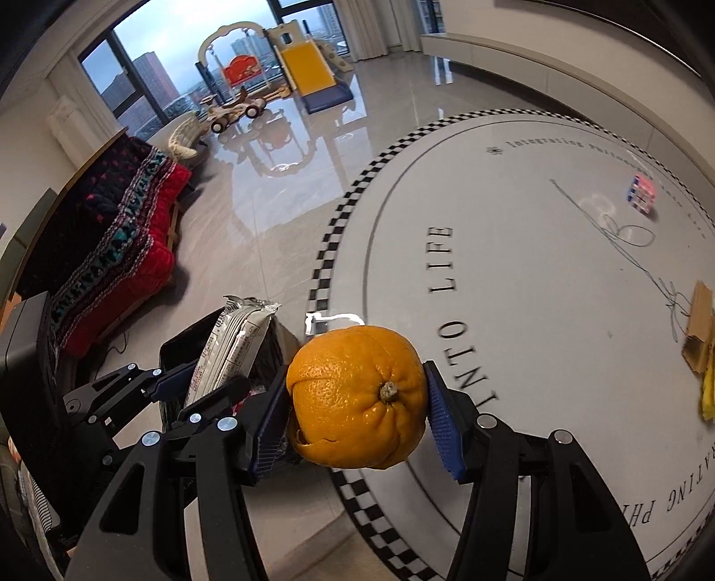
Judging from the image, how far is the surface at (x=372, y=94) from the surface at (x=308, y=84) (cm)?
61 cm

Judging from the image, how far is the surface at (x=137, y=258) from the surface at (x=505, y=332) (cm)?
107 cm

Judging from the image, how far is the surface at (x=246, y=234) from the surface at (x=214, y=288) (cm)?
26 cm

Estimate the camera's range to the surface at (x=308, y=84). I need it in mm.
1696 mm

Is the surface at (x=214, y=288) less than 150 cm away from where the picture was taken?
Yes

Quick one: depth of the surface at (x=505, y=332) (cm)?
20 cm

